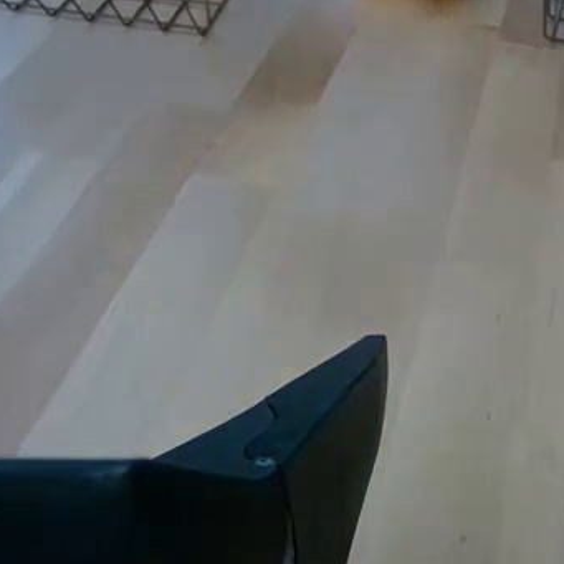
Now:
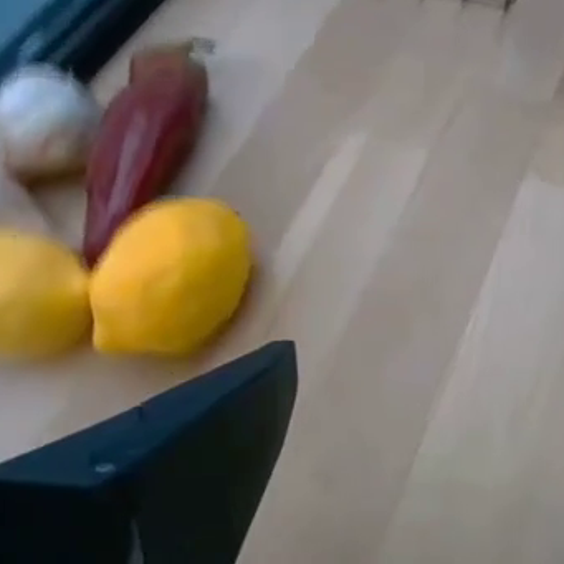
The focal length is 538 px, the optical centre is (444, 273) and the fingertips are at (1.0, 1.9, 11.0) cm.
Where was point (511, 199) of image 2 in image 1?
[173, 197]
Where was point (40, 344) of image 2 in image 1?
out of view
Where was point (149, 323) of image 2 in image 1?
out of view
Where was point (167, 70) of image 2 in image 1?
out of view
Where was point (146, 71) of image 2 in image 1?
out of view
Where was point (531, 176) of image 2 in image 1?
[197, 174]
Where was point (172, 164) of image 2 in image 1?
out of view
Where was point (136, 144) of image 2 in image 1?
out of view
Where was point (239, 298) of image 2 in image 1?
out of view
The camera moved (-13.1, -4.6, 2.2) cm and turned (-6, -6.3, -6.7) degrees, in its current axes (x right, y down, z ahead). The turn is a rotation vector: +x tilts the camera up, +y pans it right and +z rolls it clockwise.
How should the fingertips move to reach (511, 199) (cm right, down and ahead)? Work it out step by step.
Same point in image 1: (173, 197)
Lens distortion: small
With the camera's turn undone = (173, 197) rotated by (6, 6.3, 6.7) degrees = (252, 116)
Disparity in x = 252 - 511 = -259 px
Pixels from centre = 252 - 444 = -192 px
Depth = (focal length * move right - pixels from centre * move ahead) / disparity = (538 * (-13.1) - (-192) * 2.2) / (-259) = (-7047.8 - (-422.4)) / (-259) = -6625.4 / (-259) = 25.6 cm
Right of the camera = (x - centre x) * depth / focal length = (511 - 444) * 25.6 / 538 = 3.2 cm
Down from the camera = (y - centre y) * depth / focal length = (199 - 273) * 25.6 / 538 = -3.5 cm
Offset = (right, down, depth) - fingertips = (3.2, -3.5, 25.6) - (1.0, 1.9, 11.0) = (2.2, -5.4, 14.6) cm
If I closed now, would that point be between the fingertips? no
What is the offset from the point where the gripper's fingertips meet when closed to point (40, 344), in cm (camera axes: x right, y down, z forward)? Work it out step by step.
Same point in image 1: out of view, so can't triangulate
Depth: about 20.4 cm
Right of the camera: about -15.5 cm
Down from the camera: about 2.8 cm
Offset = (right, down, depth) - fingertips = (-15.5, 2.8, 20.4) - (1.0, 1.9, 11.0) = (-16.5, 0.9, 9.4) cm
If I closed now, would that point be between the fingertips? no
